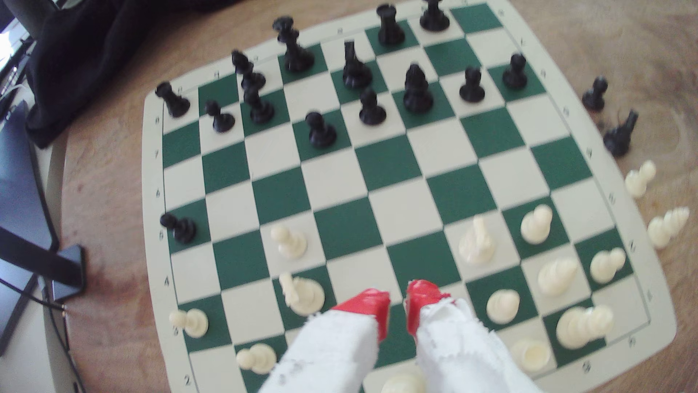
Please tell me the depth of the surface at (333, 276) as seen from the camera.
Approximately 0.261 metres.
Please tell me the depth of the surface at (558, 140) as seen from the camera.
Approximately 0.266 metres.
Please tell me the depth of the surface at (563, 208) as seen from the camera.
Approximately 0.253 metres.
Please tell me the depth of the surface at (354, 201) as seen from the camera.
Approximately 0.274 metres.
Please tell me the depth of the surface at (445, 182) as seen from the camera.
Approximately 0.269 metres.
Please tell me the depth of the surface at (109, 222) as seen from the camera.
Approximately 0.301 metres.
